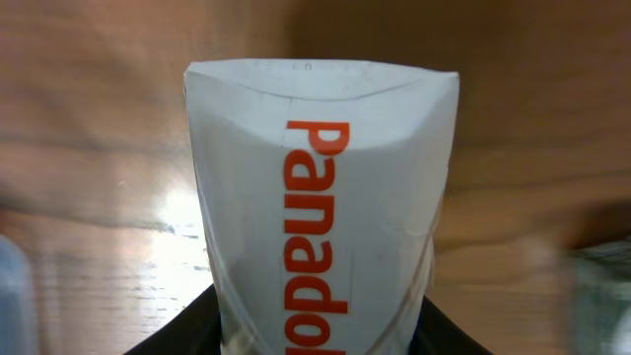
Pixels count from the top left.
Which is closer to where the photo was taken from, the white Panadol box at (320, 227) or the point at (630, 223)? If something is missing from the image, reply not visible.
white Panadol box at (320, 227)

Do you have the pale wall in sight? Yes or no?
no

